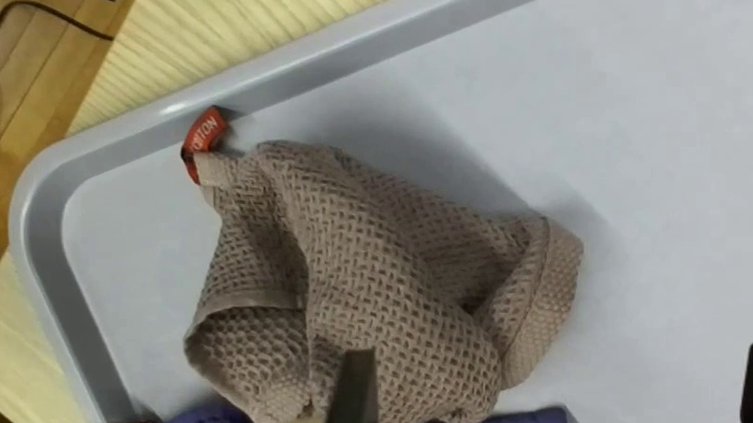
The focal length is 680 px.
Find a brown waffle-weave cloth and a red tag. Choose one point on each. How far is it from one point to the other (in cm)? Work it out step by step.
Brown waffle-weave cloth: pixel (357, 265), depth ≈ 25.8 cm
Red tag: pixel (203, 137), depth ≈ 32.3 cm
Gap in the image plane ≈ 10.2 cm
Depth gap = 32.3 - 25.8 = 6.5 cm
Straight-line distance = sqrt(gap in the image plane^2 + depth gap^2) = sqrt(10.2^2 + 6.5^2) = 12.1 cm
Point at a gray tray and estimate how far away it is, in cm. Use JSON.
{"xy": [598, 94], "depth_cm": 29.3}
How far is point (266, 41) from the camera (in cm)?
32.2
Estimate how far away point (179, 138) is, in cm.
33.7
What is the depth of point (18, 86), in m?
1.185
